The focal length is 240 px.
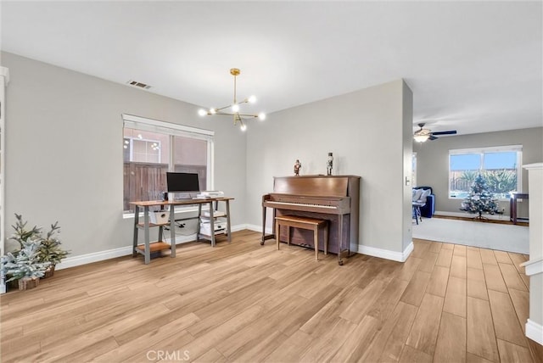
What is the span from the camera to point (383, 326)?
6.07ft

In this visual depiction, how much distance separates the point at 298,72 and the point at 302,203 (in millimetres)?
1898

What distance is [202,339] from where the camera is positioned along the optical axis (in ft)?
5.54

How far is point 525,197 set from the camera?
6105 mm

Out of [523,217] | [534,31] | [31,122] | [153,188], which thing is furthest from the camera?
[523,217]

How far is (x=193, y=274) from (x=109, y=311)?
0.93 meters

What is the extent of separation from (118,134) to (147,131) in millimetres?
444

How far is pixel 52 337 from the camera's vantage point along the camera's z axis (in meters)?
1.71

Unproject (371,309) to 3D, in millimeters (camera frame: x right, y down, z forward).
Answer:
(880, 1135, 2076)

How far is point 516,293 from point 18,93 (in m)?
5.80

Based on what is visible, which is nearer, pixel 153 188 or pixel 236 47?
pixel 236 47

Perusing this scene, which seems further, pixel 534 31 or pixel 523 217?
pixel 523 217

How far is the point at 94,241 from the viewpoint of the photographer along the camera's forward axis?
3250 mm

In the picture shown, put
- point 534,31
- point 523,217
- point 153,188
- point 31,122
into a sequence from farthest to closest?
1. point 523,217
2. point 153,188
3. point 31,122
4. point 534,31

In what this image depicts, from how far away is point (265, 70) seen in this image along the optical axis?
305 centimetres

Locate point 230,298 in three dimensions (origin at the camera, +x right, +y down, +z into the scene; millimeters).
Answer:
(-398, 1127, 2271)

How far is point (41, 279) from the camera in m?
2.67

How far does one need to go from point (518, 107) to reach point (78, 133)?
24.8 ft

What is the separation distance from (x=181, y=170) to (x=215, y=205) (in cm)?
93

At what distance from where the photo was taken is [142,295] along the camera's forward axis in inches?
91.3

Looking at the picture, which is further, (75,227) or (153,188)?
(153,188)

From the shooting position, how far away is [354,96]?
3.75 metres

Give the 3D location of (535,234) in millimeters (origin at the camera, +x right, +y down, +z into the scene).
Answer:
(1973, 396, 1755)
